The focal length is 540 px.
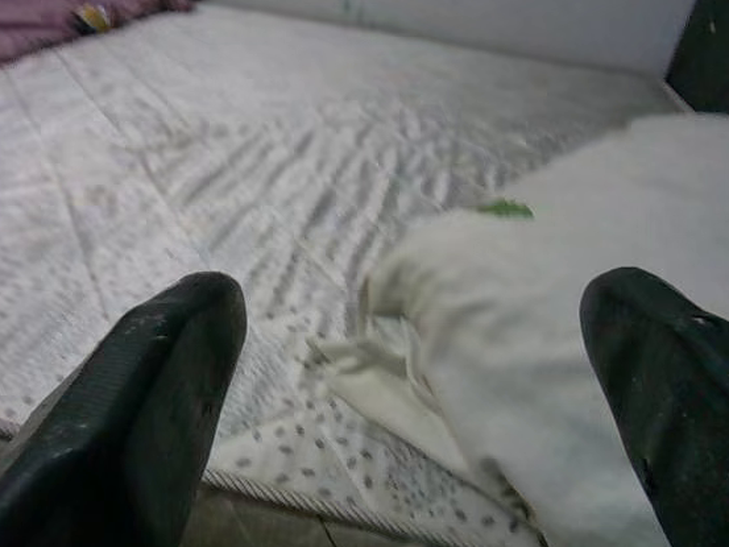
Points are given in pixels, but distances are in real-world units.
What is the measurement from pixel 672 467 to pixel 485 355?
0.270m

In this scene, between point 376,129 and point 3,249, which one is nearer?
point 3,249

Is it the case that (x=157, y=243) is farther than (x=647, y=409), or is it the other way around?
(x=157, y=243)

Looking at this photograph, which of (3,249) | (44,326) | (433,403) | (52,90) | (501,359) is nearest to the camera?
(501,359)

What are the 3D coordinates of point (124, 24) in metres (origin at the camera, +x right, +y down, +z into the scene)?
(-0.523, -0.544, 1.179)

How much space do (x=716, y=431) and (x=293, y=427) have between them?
13.85 inches

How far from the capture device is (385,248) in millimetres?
581

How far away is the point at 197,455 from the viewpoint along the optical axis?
0.272 ft

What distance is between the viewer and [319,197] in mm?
654

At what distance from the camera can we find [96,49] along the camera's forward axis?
1019 millimetres

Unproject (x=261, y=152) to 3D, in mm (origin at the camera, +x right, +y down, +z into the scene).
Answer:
(-139, -164, 733)

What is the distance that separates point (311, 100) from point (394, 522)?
0.737m

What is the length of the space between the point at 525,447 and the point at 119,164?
588 millimetres

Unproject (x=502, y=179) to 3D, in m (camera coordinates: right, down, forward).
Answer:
(0.196, -0.132, 0.752)

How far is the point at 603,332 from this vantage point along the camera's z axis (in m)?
0.095

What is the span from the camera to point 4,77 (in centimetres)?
87.2

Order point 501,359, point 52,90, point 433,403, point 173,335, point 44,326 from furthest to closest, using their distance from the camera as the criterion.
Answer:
point 52,90, point 44,326, point 433,403, point 501,359, point 173,335

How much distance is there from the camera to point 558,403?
307 mm

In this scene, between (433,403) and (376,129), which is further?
(376,129)

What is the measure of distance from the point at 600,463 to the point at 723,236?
17.2 centimetres

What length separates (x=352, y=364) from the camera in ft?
1.356

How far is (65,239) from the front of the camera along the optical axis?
0.546m

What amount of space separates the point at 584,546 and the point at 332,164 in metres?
0.552
